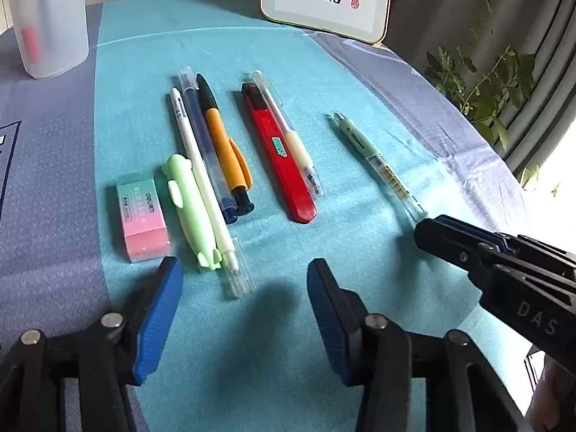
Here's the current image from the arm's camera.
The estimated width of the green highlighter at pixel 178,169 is 0.013 m.
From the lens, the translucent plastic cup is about 0.156 m away.
